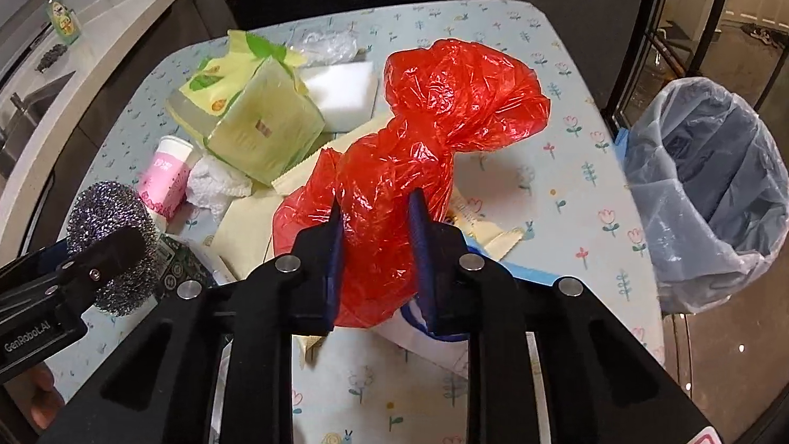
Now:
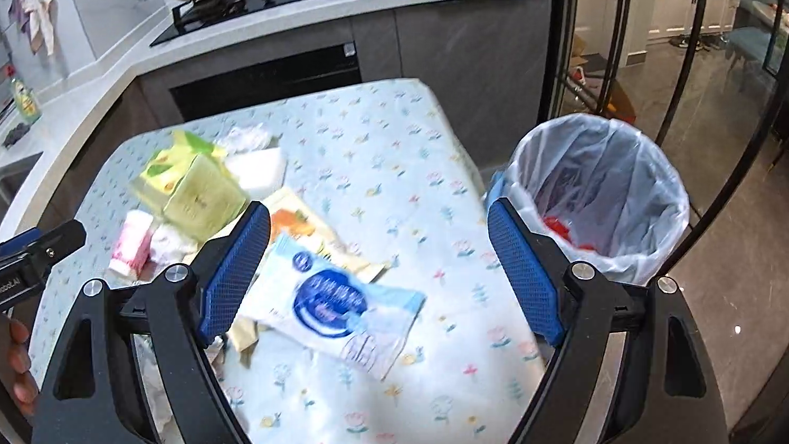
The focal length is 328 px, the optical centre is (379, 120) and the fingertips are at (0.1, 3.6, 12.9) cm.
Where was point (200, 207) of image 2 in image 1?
[262, 135]
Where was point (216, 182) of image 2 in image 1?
[287, 101]
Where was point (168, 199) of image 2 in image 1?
[216, 123]
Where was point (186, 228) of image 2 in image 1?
[239, 164]
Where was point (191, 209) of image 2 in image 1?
[249, 138]
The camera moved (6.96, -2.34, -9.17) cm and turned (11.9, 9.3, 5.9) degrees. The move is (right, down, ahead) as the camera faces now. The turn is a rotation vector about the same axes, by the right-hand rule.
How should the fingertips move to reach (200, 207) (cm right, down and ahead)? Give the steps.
Match in image 1: (262, 135)
Lens distortion: too large to triangulate
Depth ≈ 29.8 cm
Right of the camera ≈ -18.8 cm
Down from the camera ≈ 9.1 cm
From the fingertips = (right, down, depth) - fingertips = (-18.8, 9.1, 29.8) - (0.1, 3.6, 12.9) = (-18.9, 5.5, 16.9) cm
Is that point where the fingertips would close? no
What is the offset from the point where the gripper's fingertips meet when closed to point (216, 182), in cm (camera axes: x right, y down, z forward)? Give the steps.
Match in image 1: (287, 101)
Lens distortion: too large to triangulate
Depth ≈ 31.8 cm
Right of the camera ≈ -17.6 cm
Down from the camera ≈ 6.8 cm
From the fingertips = (right, down, depth) - fingertips = (-17.6, 6.8, 31.8) - (0.1, 3.6, 12.9) = (-17.7, 3.2, 18.9) cm
Is that point where the fingertips would close? no
